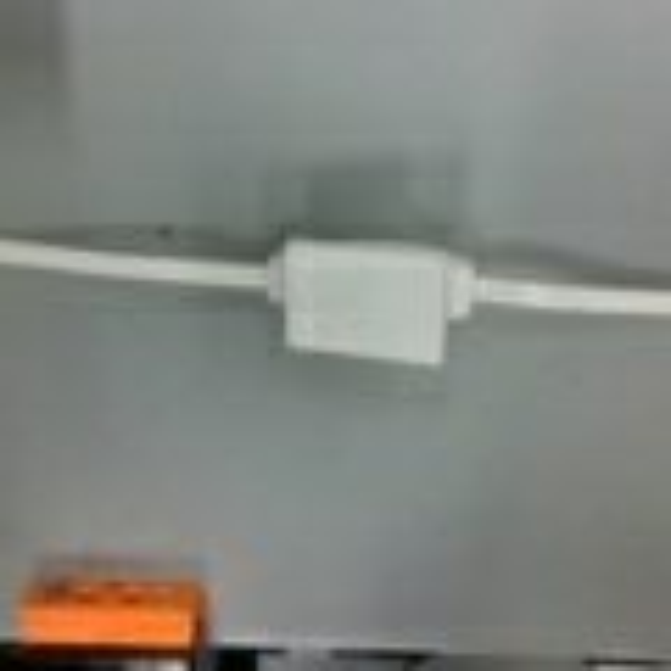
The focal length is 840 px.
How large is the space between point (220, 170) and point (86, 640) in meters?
0.161

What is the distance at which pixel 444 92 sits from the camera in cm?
23.3

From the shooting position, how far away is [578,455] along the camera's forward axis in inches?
10.75

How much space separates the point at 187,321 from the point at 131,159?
0.050 meters

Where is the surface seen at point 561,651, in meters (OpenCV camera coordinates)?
(0.070, 0.102, 0.302)

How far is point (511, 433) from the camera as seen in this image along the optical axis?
0.888 feet

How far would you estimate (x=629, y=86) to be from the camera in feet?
0.760

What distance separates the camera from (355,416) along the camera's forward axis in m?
0.269

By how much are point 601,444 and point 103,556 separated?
170mm

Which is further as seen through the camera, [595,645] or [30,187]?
[595,645]

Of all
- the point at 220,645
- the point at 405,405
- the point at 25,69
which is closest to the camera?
the point at 25,69

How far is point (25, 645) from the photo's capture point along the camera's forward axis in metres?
0.285

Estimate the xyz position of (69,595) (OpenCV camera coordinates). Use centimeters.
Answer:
(-9.8, 7.8, 28.7)

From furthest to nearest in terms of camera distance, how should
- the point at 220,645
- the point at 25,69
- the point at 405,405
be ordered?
the point at 220,645 → the point at 405,405 → the point at 25,69

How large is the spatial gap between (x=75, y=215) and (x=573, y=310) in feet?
0.489

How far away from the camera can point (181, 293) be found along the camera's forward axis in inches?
10.03

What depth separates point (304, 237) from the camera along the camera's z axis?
0.247 meters

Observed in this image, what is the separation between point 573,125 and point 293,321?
9.4cm

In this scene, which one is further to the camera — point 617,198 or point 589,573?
point 589,573

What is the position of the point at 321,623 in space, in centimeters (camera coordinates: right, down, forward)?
(-1.5, 9.2, 30.0)

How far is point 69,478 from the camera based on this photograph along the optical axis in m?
0.279

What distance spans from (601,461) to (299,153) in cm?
13.5

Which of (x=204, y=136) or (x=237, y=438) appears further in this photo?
(x=237, y=438)
